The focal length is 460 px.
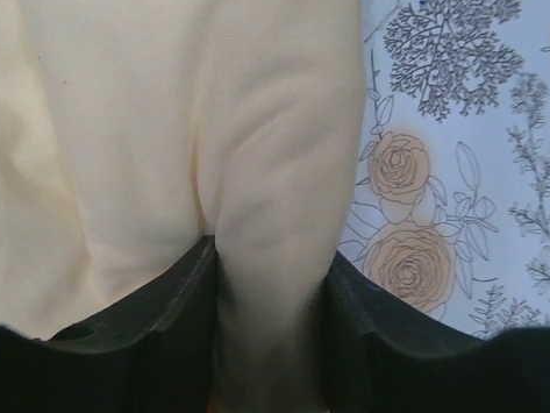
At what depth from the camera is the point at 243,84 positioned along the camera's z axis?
12.1 cm

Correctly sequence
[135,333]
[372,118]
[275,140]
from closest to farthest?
[135,333], [275,140], [372,118]

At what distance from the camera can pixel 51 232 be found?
0.486 ft

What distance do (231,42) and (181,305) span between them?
0.071 meters

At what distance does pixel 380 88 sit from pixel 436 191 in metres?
0.046

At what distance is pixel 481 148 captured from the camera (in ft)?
0.602

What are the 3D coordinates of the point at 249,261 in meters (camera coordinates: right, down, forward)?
(-0.007, 0.014, 0.122)

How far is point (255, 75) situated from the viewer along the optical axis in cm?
12.0

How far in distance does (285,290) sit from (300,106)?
0.048 metres

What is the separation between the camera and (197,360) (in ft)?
0.341

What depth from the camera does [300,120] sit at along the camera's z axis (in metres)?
0.118

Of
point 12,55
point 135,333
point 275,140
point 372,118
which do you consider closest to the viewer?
point 135,333

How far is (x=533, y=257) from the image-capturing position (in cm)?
19.4

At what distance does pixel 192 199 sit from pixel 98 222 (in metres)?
0.033

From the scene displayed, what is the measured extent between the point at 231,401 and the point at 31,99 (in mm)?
112

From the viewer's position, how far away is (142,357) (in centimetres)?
6.0

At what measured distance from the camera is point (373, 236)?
0.177 m

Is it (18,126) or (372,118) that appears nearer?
(18,126)

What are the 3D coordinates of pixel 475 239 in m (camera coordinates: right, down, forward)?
(0.082, 0.013, 0.187)

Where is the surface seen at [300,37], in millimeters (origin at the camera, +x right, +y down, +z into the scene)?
(7, -44, 117)

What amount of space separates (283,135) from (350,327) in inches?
2.15

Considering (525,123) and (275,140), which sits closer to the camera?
(275,140)

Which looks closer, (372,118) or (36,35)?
(36,35)
